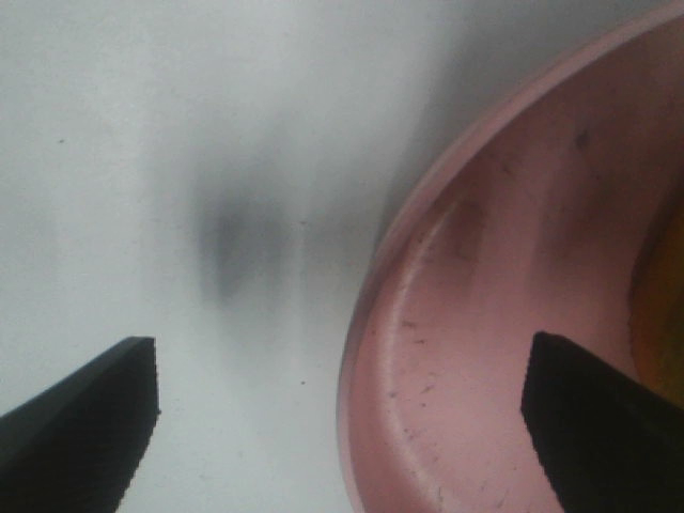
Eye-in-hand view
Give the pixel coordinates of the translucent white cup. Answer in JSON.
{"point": null}
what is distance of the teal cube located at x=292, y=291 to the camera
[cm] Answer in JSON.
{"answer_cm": null}
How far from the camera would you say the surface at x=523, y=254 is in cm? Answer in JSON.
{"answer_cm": 14.3}
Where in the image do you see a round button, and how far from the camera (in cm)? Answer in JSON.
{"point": null, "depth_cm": null}
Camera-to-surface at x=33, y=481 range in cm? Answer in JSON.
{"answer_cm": 7.3}
